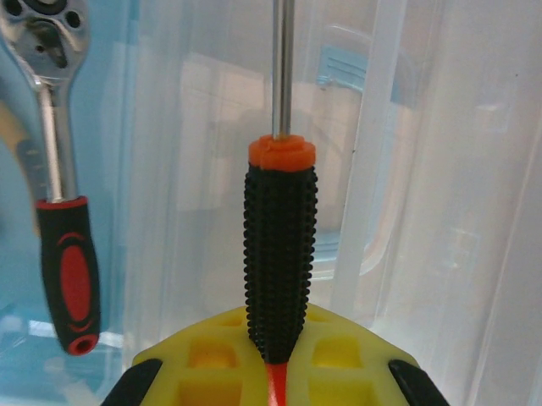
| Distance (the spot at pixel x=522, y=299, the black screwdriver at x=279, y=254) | 24.7 cm |
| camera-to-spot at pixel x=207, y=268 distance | 22.1 cm |
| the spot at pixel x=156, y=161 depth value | 20.6 cm |
